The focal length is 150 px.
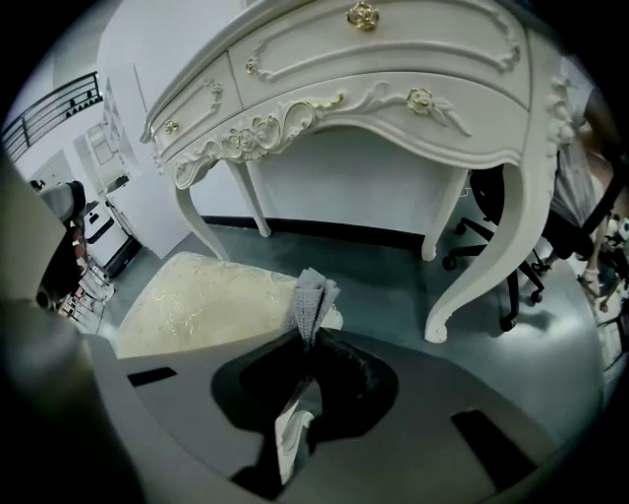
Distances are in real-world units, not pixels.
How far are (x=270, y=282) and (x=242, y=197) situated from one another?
38.25 inches

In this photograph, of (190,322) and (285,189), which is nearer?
(190,322)

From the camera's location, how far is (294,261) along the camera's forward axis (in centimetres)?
80.3

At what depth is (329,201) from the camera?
27.98 inches

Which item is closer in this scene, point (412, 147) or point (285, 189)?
point (412, 147)

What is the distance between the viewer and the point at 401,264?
0.65 meters

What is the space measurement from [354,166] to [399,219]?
31.3 cm

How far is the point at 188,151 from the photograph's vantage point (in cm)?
24.9

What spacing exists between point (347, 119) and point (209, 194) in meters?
1.30

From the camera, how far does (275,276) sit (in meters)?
0.17

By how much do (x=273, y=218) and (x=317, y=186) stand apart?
1.300 feet

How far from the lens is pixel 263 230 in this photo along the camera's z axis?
0.94m

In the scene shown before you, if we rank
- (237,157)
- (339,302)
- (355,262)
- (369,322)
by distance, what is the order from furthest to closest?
1. (355,262)
2. (339,302)
3. (369,322)
4. (237,157)

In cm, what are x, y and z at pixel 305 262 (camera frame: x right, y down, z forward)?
(-3.7, 4.5, 78.1)

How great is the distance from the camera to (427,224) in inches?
22.85

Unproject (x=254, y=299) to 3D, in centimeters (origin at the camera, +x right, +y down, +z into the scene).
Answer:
(-6.1, 4.8, 14.6)

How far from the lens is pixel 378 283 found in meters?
0.61
